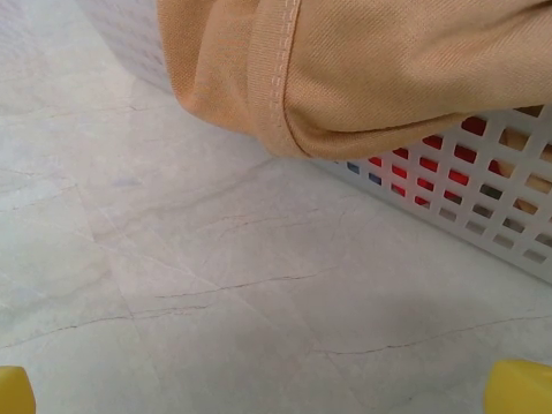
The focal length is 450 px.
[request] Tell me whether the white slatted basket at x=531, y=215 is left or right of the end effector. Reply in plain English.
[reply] To grasp the white slatted basket at x=531, y=215, the jaws have to slide right.
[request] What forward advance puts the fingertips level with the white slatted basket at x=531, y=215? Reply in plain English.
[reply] The forward offset of the white slatted basket at x=531, y=215 from the gripper's fingertips along the gripper's axis is 6.6 centimetres.
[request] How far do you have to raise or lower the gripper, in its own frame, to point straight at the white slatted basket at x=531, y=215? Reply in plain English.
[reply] The up/down offset of the white slatted basket at x=531, y=215 from the tool axis, in the gripper frame, is 0.7 centimetres up.
